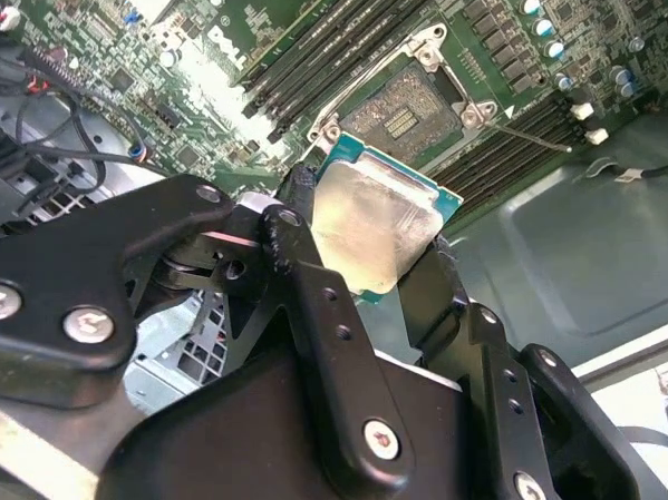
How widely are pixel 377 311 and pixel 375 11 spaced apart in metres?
0.20

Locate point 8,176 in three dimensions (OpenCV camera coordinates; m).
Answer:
(-0.170, -0.038, 0.229)

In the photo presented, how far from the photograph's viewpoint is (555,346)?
20.4 centimetres

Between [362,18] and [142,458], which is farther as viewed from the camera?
[362,18]

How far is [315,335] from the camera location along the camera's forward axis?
7.4 centimetres

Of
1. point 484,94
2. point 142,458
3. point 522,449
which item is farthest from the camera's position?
point 484,94

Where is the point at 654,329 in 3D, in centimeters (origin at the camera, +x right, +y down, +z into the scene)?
(13.1, 3.3, 17.9)

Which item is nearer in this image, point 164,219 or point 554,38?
point 164,219

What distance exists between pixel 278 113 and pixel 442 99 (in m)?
0.10

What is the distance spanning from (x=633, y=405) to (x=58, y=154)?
0.45m

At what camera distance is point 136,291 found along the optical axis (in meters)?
0.09

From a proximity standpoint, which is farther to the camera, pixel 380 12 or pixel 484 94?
pixel 484 94

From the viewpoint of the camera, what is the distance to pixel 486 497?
0.07 metres

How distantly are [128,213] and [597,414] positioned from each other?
108 millimetres

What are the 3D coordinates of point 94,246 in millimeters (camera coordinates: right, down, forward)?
(-39, -1, 73)

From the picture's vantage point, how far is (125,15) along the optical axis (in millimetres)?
248

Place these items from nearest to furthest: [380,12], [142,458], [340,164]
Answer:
[142,458], [340,164], [380,12]

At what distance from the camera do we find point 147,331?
0.891ft

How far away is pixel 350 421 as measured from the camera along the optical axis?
0.06 m

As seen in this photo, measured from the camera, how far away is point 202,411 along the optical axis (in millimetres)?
61

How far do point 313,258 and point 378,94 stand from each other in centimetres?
19.4

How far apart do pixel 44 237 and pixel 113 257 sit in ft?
0.03

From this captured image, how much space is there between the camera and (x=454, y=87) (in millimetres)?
261
